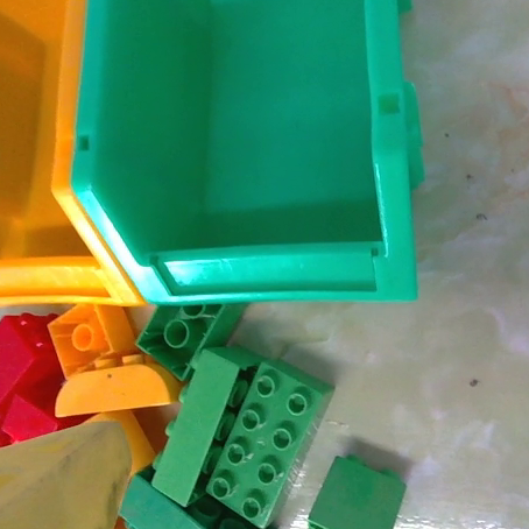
The green brick at x=287, y=400 stays put; if you carried the orange bin at x=28, y=245 there, would you move it right or left across the image? right
Compared to the green brick at x=287, y=400, which way vertically is the orange bin at x=28, y=245 in the image, down or up? up
